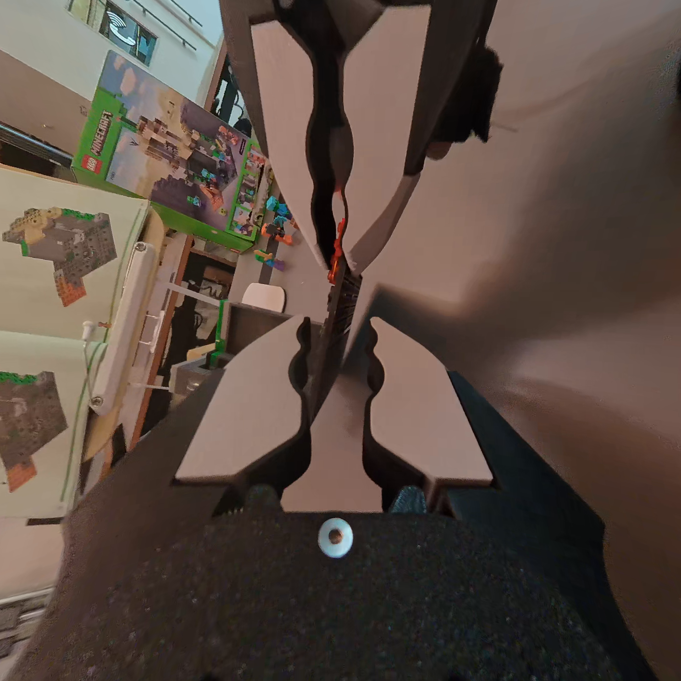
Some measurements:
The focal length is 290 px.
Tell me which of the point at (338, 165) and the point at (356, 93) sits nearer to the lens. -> The point at (356, 93)
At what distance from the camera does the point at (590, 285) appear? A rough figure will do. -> 6 in
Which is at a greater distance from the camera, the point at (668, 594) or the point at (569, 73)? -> The point at (569, 73)
